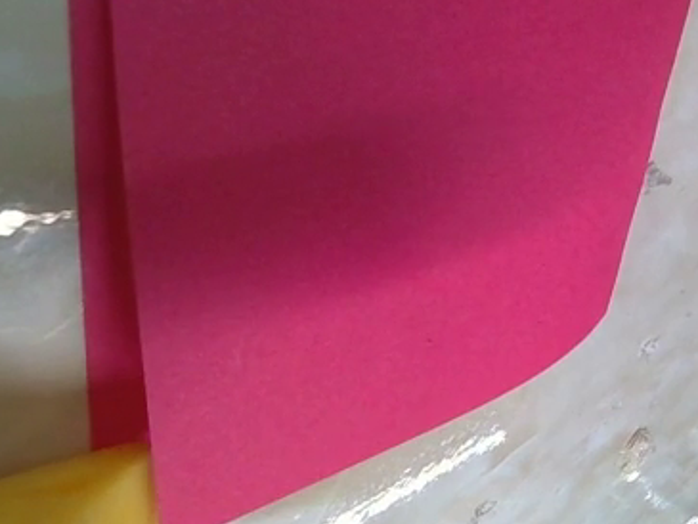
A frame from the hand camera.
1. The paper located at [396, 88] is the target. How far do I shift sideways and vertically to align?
0.6 cm left, then 4.4 cm up
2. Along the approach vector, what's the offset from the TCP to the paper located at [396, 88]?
around 2.1 cm
